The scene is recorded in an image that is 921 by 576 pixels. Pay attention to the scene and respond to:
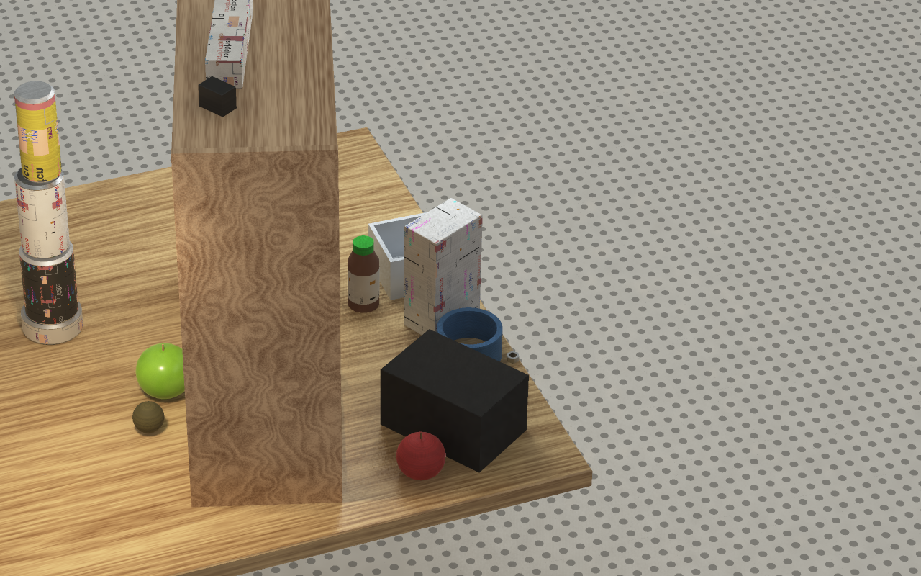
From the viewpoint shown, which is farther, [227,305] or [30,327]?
[30,327]

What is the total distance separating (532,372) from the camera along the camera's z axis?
487.3 centimetres

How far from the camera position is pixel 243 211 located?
10.239ft

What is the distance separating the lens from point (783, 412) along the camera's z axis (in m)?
4.795

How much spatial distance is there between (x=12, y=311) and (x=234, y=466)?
1.764 ft

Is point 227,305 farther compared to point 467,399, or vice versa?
point 467,399

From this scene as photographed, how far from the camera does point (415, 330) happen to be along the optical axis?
12.138 feet

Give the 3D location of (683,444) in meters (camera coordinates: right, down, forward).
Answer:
(0.402, 0.282, 4.717)

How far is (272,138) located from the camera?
3094mm

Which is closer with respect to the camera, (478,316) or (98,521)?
(98,521)

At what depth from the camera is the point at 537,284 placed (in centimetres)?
509.2

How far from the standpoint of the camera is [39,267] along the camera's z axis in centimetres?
357.7

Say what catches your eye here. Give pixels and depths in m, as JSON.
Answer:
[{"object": "can", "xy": [50, 287], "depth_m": 3.598}]

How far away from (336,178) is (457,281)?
1.935ft

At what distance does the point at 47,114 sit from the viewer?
3449mm

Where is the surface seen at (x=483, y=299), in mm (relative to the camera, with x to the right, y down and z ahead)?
(44, 23, 5049)

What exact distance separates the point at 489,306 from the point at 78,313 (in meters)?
1.489

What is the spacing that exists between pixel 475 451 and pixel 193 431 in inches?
15.01
